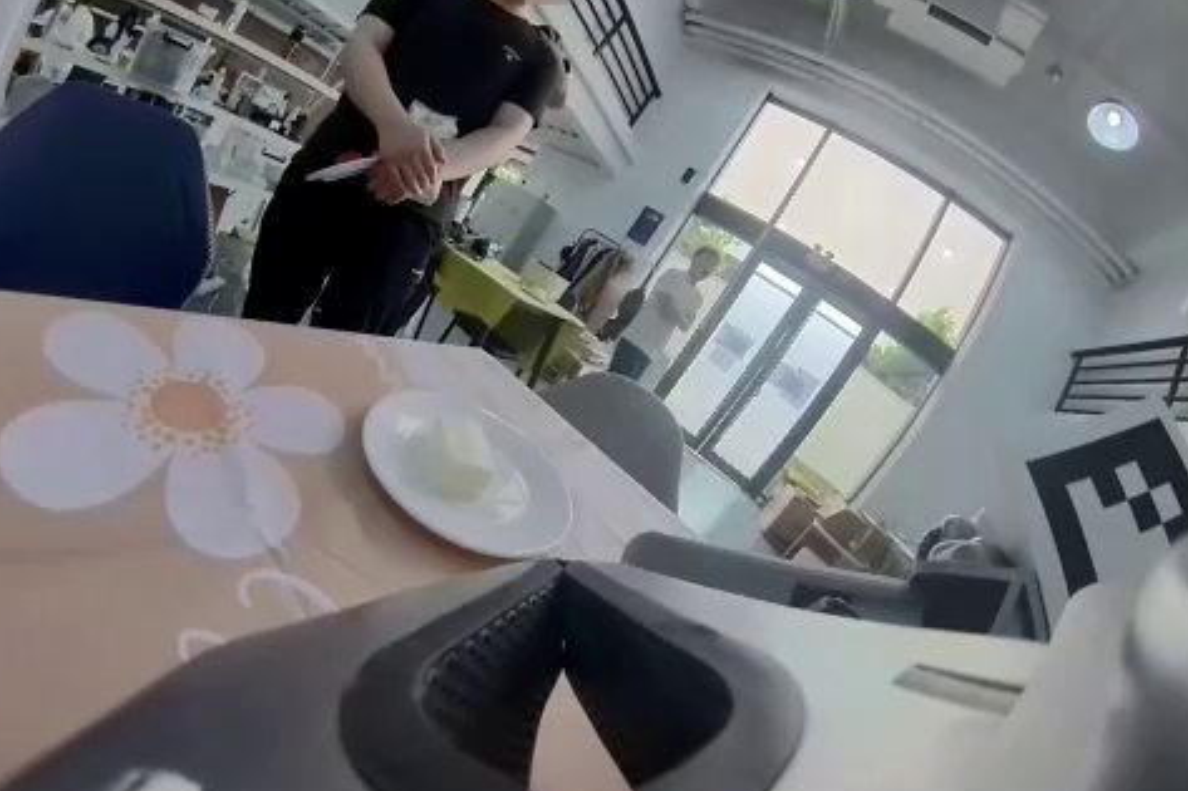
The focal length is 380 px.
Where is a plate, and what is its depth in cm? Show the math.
Location: (521, 518)
Endpoints: (369, 411), (562, 539)
Size in the image = sqrt((562 - 369)^2 + (539 - 411)^2) = 232 px
Actual size: about 14.6 cm
Depth = focal length * actual size / size in the image = 380 * 14.6 / 232 = 23.9 cm
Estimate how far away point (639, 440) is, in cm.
72.1
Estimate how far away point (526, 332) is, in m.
1.630
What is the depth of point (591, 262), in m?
3.952
